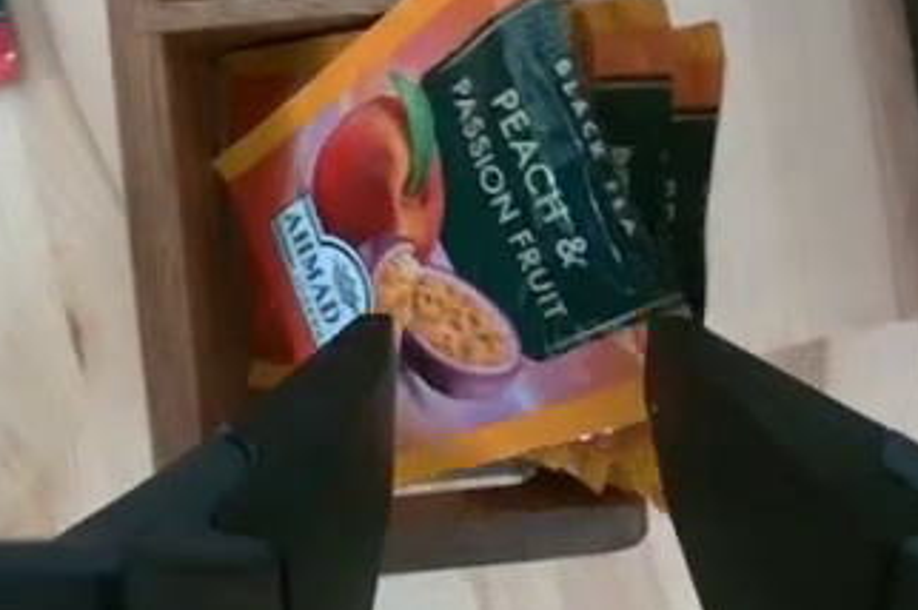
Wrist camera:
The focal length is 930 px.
Operator: Would the horizontal pixel coordinate of the centre be larger than that of the long wooden tray near (132, 98)?
Robot: yes
Operator: Pushing the long wooden tray near (132, 98) from its left side in the image, would it travel toward the middle or the edge of the photo?
Robot: the middle
